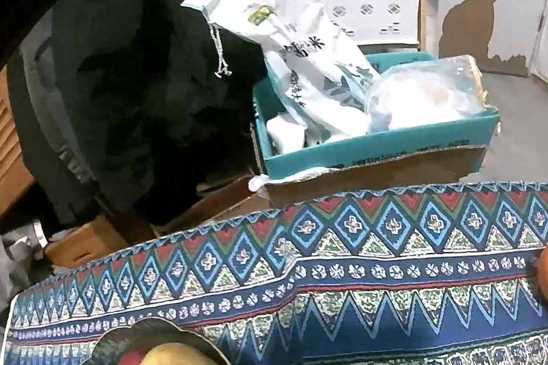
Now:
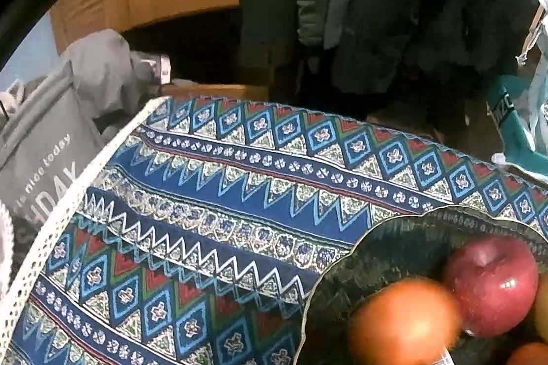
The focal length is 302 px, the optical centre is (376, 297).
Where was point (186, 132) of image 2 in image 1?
[28, 325]
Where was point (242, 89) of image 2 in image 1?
[90, 228]
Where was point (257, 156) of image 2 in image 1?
[54, 330]
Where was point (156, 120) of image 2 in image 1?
[15, 320]
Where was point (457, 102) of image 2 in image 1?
[236, 136]
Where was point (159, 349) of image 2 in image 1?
out of view
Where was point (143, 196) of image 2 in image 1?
out of view
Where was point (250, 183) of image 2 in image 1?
[55, 355]
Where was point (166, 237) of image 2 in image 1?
out of view
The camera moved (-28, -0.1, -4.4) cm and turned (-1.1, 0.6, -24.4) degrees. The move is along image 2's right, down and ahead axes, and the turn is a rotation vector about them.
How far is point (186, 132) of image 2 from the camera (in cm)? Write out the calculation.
In image 1: (28, 325)
Lens distortion: too large to triangulate
Depth ≈ 24.1 cm
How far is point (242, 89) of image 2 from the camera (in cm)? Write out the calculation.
In image 1: (90, 228)
Lens distortion: too large to triangulate
Depth ≈ 50.6 cm
